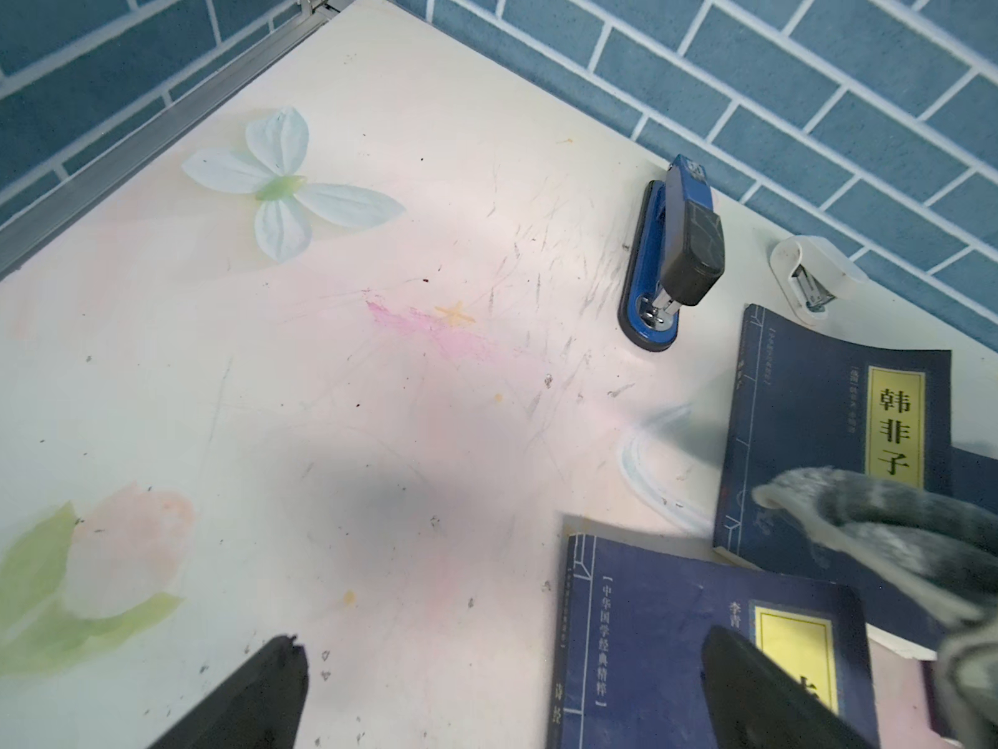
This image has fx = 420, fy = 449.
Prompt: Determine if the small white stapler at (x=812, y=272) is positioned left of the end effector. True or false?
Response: false

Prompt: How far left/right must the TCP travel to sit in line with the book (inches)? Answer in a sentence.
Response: That's 8.1 inches to the right.

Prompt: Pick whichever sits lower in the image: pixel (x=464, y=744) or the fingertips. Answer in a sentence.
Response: Pixel (x=464, y=744) is lower in the image.

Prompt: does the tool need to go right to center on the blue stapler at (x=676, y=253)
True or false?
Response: true

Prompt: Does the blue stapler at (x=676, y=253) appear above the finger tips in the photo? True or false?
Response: True.

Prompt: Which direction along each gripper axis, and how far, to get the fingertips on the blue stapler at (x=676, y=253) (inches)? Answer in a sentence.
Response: Go 3.9 inches to the right, 2.0 inches up and 7.3 inches forward.

